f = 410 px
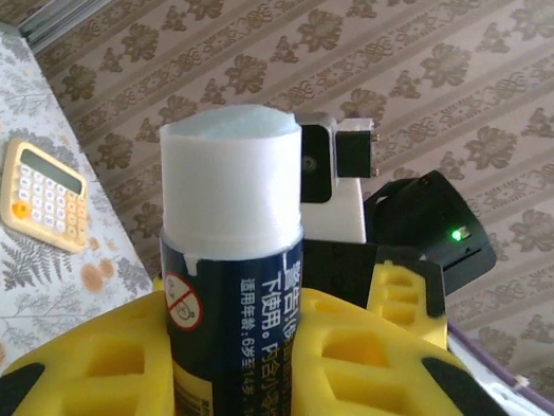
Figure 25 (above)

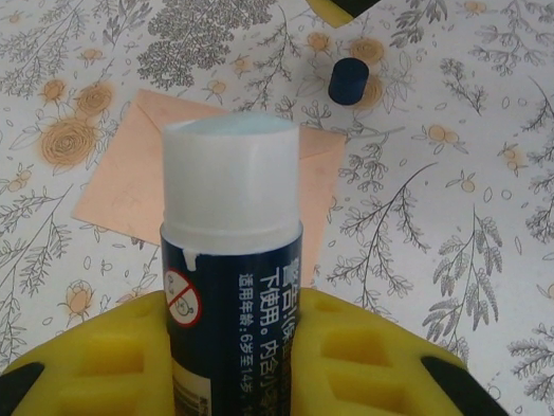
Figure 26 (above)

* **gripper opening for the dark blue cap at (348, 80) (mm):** 25
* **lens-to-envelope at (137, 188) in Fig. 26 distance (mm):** 282
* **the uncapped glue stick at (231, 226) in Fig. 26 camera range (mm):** 63
